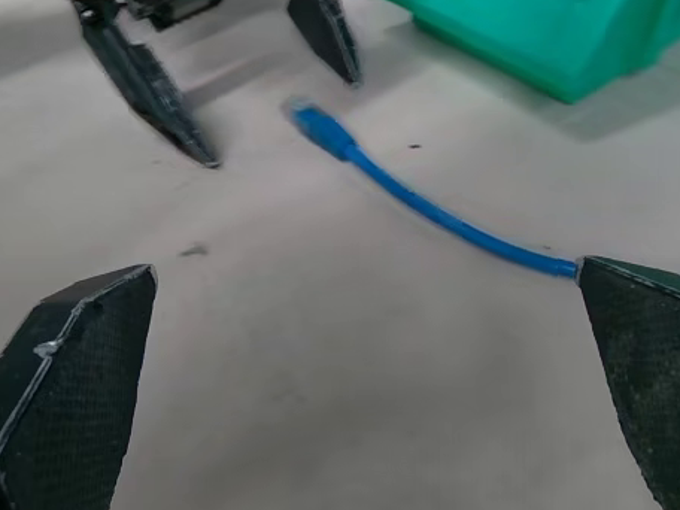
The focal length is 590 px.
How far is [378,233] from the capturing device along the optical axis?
183mm

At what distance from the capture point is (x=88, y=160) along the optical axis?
217 mm

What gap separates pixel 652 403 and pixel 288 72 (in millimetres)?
204

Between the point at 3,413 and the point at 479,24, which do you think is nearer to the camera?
the point at 3,413

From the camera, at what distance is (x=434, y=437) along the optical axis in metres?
0.136

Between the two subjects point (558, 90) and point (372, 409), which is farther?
point (558, 90)

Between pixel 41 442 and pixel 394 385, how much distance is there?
9.7 centimetres

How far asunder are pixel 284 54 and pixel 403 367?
16.5 cm

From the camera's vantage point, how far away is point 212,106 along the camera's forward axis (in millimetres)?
235

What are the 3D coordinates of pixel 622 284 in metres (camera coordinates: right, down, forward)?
(0.042, 0.004, 0.090)

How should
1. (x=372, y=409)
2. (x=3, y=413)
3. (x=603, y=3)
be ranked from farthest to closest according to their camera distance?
(x=603, y=3) > (x=372, y=409) > (x=3, y=413)

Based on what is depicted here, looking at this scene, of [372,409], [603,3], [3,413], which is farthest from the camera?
[603,3]

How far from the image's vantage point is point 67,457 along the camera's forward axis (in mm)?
68

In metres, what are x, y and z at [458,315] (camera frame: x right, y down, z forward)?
(0.031, 0.016, 0.160)

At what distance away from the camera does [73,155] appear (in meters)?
0.220

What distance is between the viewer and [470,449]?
0.133 metres

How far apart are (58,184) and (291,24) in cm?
13.3

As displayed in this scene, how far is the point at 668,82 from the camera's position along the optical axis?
0.734 feet

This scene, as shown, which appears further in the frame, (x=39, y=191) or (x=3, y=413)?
(x=39, y=191)

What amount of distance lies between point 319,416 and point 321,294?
0.038m

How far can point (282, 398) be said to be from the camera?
0.146 metres

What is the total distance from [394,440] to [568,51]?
0.149 metres

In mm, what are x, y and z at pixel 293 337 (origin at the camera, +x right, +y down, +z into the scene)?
(-13, 22, 159)
